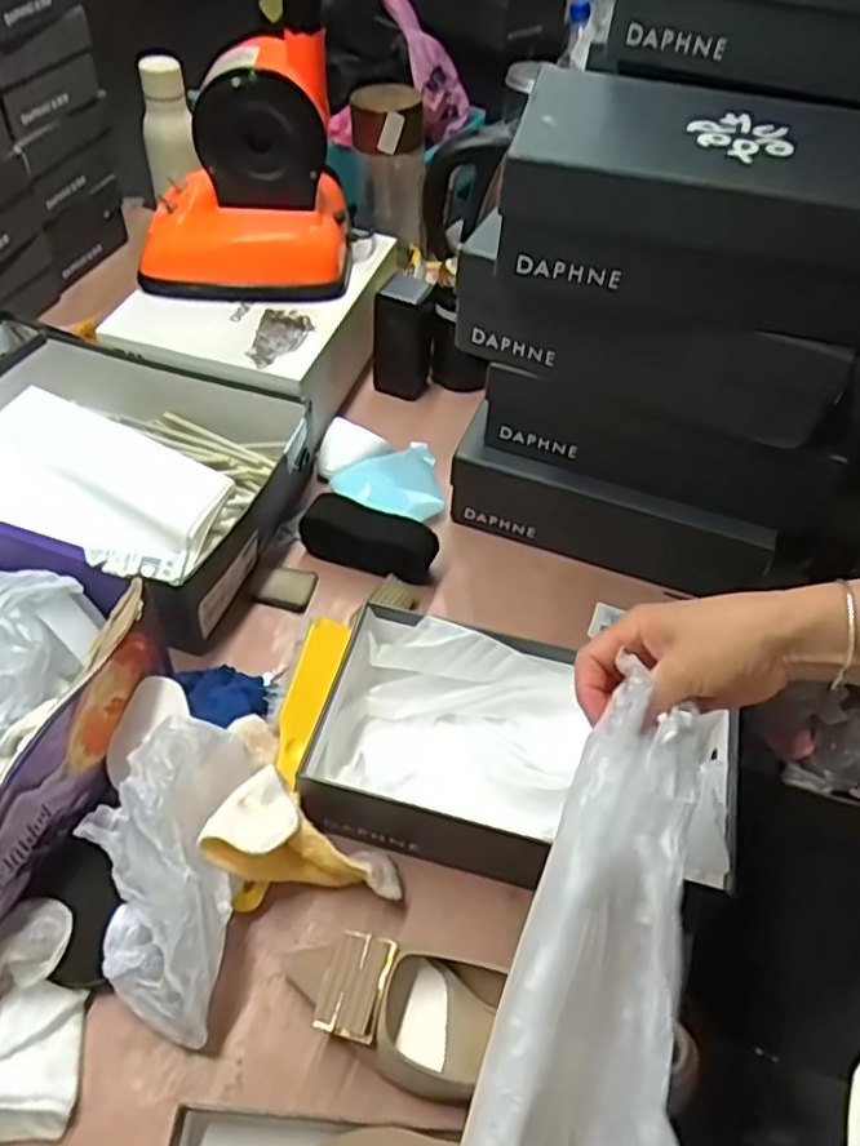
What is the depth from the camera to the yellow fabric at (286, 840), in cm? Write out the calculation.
Edges: (247, 780), (401, 902)
True size across the line of sight: about 13.8 cm
Size in pixels = sqrt((401 - 247)^2 + (902 - 780)^2) = 196 px
Focal length: about 790 px
Depth = focal length * true size / size in pixels = 790 * 13.8 / 196 = 55.6 cm
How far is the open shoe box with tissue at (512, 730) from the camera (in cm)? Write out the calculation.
Edges: (319, 716), (735, 836)
True size across the line of sight: about 32.8 cm
Size in pixels = sqrt((735 - 319)^2 + (836 - 716)^2) = 433 px
Depth = focal length * true size / size in pixels = 790 * 32.8 / 433 = 59.8 cm
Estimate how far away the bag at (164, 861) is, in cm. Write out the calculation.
Edges: (189, 715), (145, 1022)
True size across the line of sight: about 20.1 cm
Size in pixels = sqrt((189 - 145)^2 + (1022 - 715)^2) = 310 px
Depth = focal length * true size / size in pixels = 790 * 20.1 / 310 = 51.2 cm
